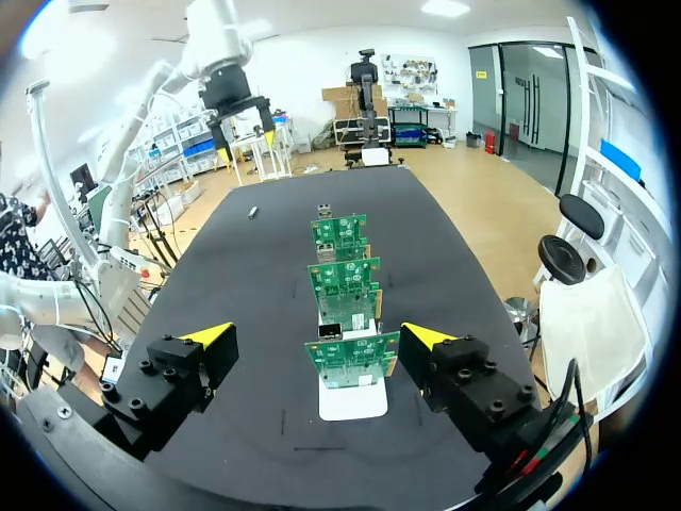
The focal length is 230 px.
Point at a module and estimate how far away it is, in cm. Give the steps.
Pixel: (346, 293)
Edge pixels: (316, 299), (381, 292)
Size in the image = sqrt((381 - 316)^2 + (299 - 292)^2) = 65 px
Physical size ≈ 6.8 cm
Depth = focal length * physical size / size in the image = 230 * 6.8 / 65 = 24.1 cm
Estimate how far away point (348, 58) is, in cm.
264.9
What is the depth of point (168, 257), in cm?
177.3
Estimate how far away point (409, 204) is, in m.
0.546
